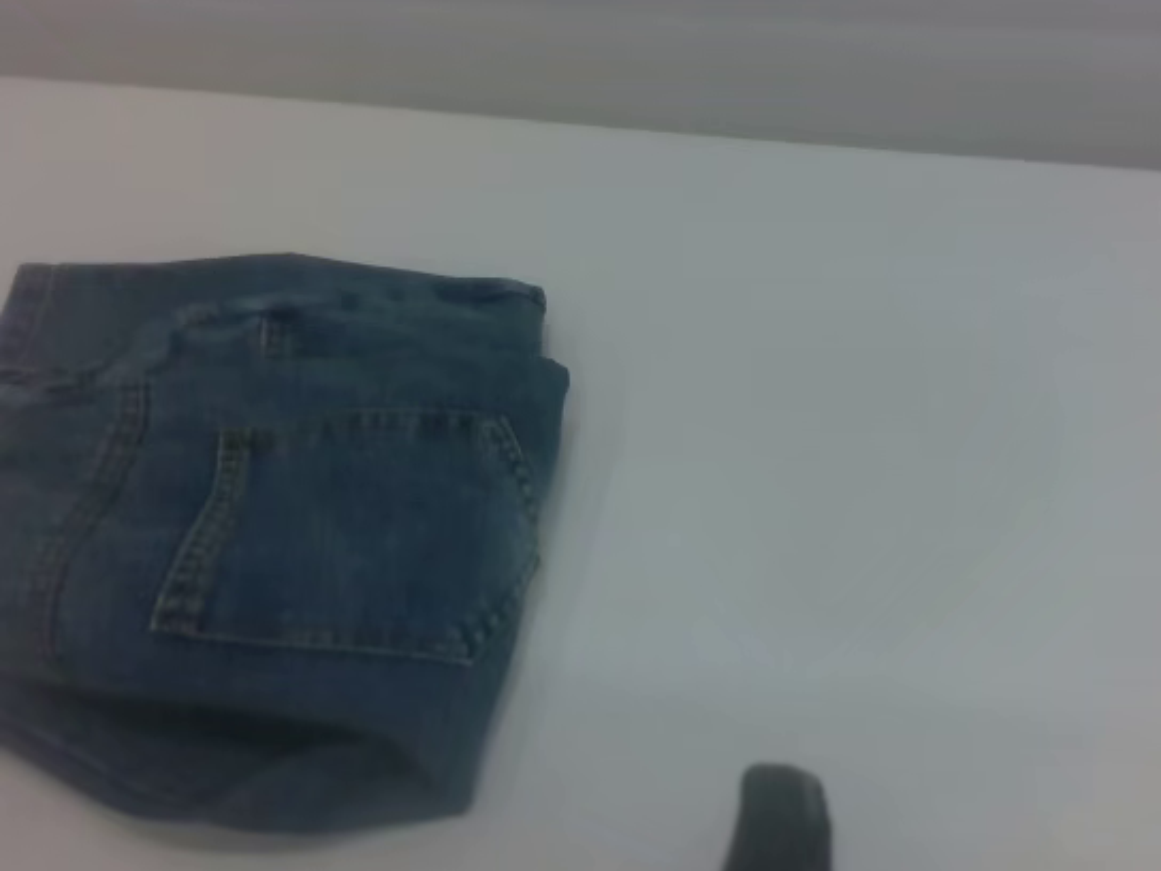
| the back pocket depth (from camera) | 50.3 centimetres |
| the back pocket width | 12.7 centimetres |
